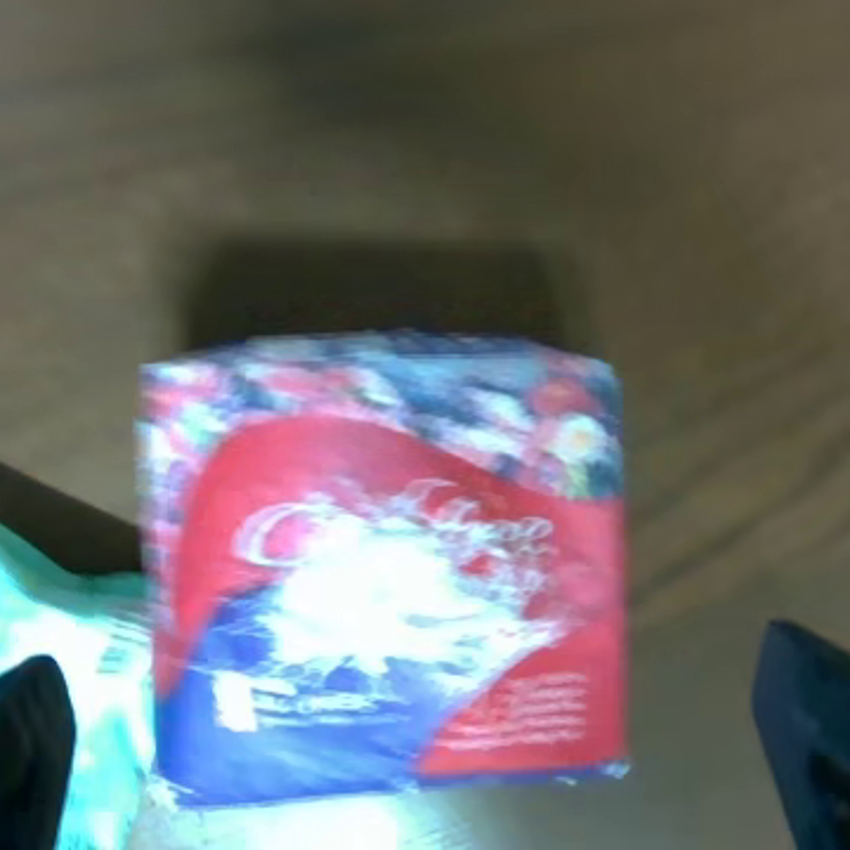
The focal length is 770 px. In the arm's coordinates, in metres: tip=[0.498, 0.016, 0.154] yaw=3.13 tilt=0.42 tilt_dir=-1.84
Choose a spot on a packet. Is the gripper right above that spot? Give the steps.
Packet: at (383, 471)
Spot straight below the gripper: (353, 573)
Gap right in the image ≈ 0.007 m
Gap up in the image ≈ 0.022 m
Image right, in the arm's axes = (cos(yaw), sin(yaw)) = (cos(3.13), sin(3.13)) = (-1.000, 0.012)
Image up, in the arm's axes = (-sin(yaw), cos(yaw)) = (-0.012, -1.000)
Move = gap right * image right + gap up * image up = 0.007 * (-1.000, 0.012) + 0.022 * (-0.012, -1.000) = (-0.007, -0.022) m
New position = tip + move = (0.498, 0.016) + (-0.007, -0.022) = (0.491, -0.006) m
Length of the move = sqrt((-0.007)^2 + (-0.022)^2) = 0.023 m
Lined up (within 0.02 m)? 0.023 >= 0.02, so no
